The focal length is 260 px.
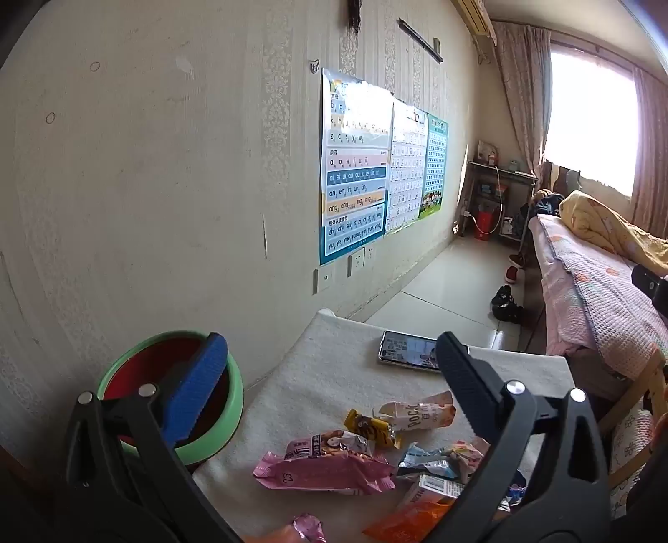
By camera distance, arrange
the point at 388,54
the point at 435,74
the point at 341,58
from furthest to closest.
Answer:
the point at 435,74 > the point at 388,54 > the point at 341,58

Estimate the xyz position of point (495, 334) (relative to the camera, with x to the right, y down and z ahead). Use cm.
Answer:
(80.6, 35.3, 104.8)

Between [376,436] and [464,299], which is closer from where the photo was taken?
[376,436]

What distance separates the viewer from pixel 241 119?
0.451 meters

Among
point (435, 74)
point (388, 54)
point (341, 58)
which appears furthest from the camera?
point (435, 74)

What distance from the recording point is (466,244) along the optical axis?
6.869ft

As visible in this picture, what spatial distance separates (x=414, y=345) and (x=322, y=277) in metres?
0.472

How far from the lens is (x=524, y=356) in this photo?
367 mm

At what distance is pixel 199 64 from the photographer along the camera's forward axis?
1.075 ft

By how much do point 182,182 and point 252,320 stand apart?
0.399 metres

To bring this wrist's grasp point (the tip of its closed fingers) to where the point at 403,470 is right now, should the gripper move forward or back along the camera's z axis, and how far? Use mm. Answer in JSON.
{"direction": "forward", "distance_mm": 72}

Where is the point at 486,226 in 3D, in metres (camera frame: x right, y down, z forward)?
(1.481, -0.352, 2.136)

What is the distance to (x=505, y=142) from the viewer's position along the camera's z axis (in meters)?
1.977

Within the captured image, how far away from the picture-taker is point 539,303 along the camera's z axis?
0.796 meters

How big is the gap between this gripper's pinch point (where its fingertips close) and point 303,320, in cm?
72.8

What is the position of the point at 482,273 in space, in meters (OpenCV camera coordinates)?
(1.075, 0.079, 1.618)

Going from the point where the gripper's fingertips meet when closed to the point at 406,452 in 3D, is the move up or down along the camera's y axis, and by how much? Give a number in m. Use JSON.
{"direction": "down", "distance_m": 0.182}

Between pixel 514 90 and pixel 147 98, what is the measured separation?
2910 millimetres

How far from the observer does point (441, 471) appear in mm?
183

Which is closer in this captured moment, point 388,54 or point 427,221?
point 388,54

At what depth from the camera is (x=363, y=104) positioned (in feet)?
2.363

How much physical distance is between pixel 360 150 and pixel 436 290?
0.976 metres

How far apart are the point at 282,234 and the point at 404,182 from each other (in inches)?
27.61

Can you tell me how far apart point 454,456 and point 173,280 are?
554 mm

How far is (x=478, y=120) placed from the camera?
199.7 centimetres

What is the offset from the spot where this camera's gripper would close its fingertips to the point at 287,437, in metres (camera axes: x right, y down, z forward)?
(-0.056, 0.185, 0.134)

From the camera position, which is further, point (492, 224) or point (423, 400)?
point (492, 224)
